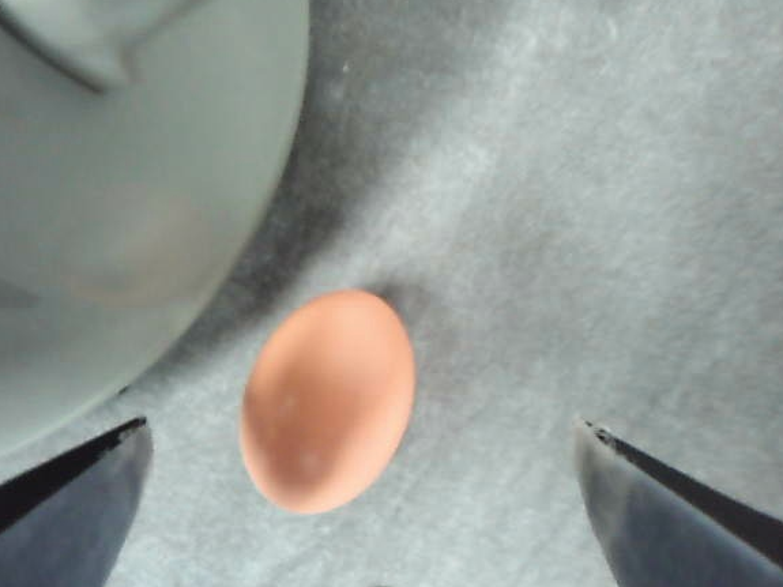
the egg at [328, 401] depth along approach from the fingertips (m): 0.015
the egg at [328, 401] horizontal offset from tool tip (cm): left 1.1
